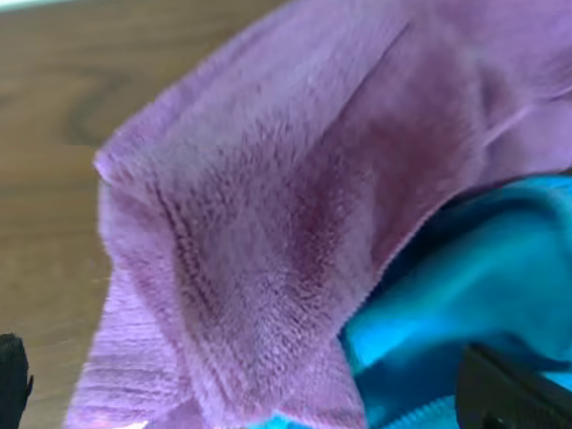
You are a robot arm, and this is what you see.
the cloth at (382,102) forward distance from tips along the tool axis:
11.8 centimetres
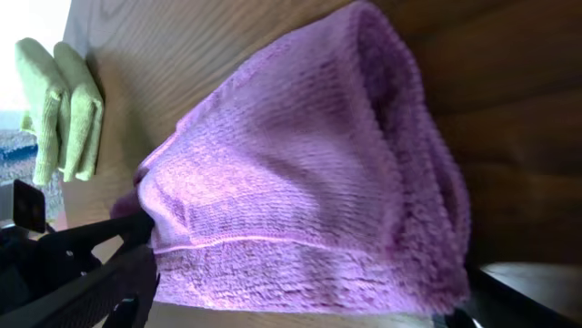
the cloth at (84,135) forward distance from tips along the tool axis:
27.6 centimetres
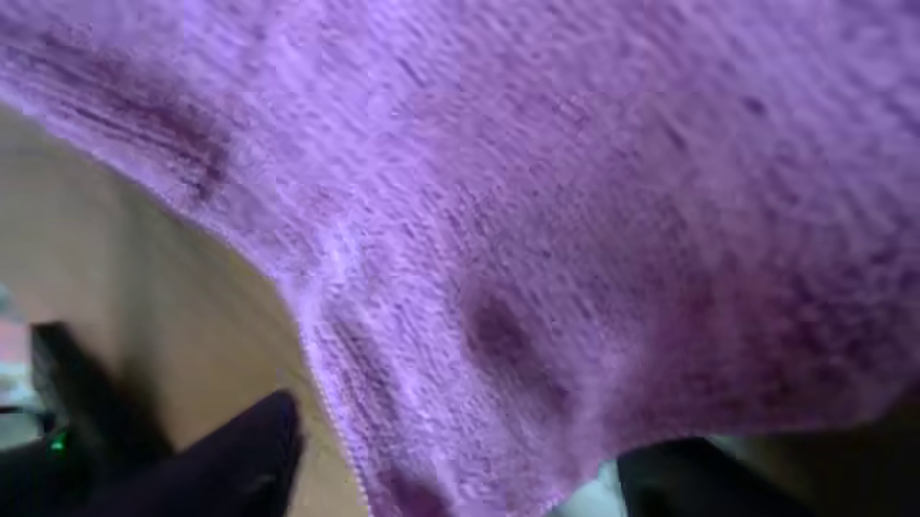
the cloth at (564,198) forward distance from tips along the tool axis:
2.2 centimetres
